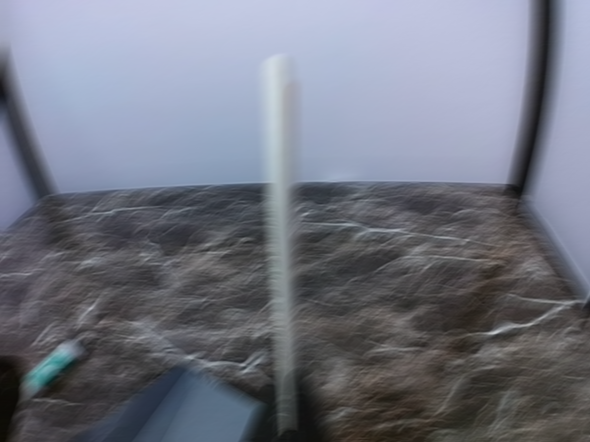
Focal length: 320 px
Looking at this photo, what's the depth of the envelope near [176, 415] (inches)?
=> 9 in.
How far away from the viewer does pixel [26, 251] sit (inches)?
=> 19 in.
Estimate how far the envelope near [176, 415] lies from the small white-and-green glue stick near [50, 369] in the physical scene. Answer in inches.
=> 6 in.
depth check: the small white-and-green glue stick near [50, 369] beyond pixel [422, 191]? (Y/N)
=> N.
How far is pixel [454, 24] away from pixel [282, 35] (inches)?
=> 11 in.
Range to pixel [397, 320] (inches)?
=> 12 in.
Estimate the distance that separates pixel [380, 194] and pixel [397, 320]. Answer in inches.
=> 10 in.
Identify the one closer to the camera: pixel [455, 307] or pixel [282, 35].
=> Pixel [455, 307].
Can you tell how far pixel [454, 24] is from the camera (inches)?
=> 16 in.
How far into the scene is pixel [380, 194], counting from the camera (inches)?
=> 20 in.
